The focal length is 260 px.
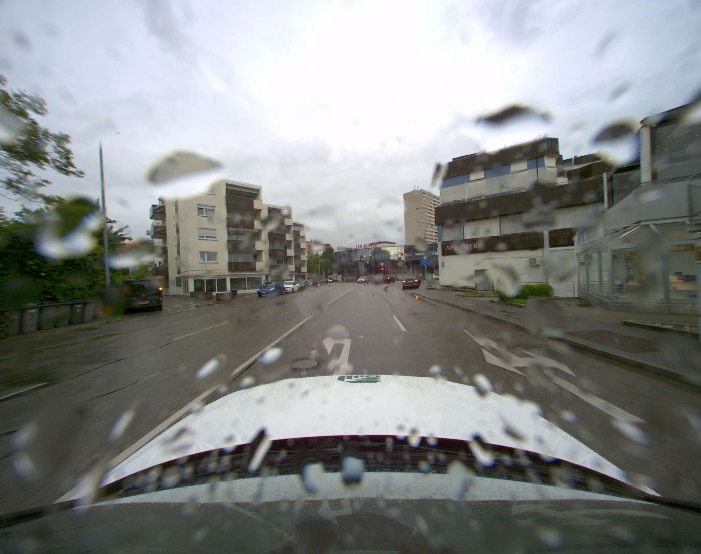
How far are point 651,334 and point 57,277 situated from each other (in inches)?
762

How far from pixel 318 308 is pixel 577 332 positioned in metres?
9.64

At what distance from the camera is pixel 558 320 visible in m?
7.69

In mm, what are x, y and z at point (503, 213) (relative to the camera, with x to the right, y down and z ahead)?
(14892, -6183, 26454)

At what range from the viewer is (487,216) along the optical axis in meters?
27.5

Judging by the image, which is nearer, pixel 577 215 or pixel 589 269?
pixel 589 269

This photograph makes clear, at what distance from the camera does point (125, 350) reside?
259 inches

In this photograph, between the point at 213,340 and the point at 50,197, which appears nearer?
the point at 213,340

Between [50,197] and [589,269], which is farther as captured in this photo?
[589,269]

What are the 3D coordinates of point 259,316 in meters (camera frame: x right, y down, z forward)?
(-4.19, 1.75, 11.47)

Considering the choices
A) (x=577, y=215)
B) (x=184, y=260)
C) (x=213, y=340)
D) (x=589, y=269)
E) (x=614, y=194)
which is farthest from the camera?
(x=184, y=260)

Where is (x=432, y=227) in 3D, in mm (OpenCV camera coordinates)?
(7662, -4679, 25944)

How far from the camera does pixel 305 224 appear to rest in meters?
61.7

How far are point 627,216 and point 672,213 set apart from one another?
1622mm

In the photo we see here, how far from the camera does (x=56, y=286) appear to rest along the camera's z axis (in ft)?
35.5

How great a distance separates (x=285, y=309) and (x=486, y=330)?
9469mm

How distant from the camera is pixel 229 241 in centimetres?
3284

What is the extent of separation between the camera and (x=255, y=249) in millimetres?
35459

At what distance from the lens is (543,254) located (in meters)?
24.9

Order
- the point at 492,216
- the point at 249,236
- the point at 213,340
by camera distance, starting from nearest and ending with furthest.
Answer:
the point at 213,340, the point at 492,216, the point at 249,236

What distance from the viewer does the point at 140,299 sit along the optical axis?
15.1 m

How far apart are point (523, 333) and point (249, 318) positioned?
31.8ft

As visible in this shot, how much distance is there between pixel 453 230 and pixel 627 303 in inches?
832
